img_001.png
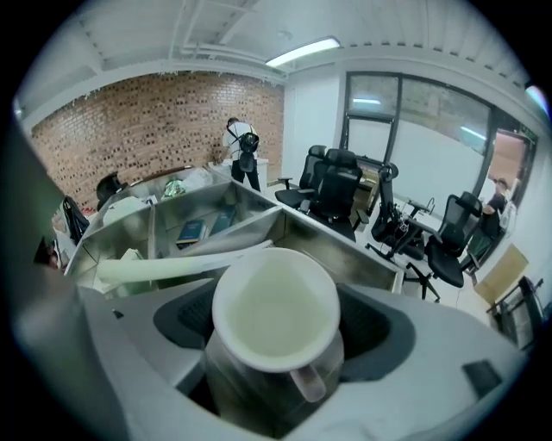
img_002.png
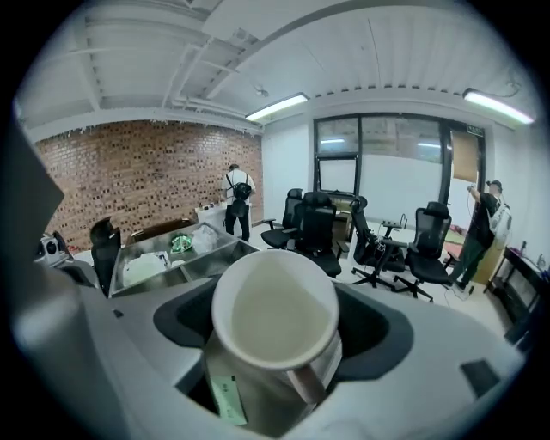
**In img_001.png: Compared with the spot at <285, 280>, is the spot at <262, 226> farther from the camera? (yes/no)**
yes

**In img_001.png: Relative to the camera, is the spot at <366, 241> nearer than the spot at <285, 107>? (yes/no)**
yes

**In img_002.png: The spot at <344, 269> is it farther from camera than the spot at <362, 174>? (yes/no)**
no

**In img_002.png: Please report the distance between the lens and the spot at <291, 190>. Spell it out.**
two hundred two centimetres

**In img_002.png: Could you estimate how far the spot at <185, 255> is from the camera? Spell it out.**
forty-nine centimetres

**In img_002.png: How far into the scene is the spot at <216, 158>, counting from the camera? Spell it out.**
two hundred thirty-eight centimetres

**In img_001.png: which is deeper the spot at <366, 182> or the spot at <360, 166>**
the spot at <360, 166>

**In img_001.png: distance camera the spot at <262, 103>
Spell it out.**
two hundred eighteen centimetres

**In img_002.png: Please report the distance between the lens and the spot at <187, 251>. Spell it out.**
fifty-two centimetres

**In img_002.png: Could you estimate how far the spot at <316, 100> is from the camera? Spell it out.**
one hundred eighty-seven centimetres

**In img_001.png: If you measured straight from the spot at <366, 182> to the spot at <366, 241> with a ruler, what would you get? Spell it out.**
eighty-seven centimetres

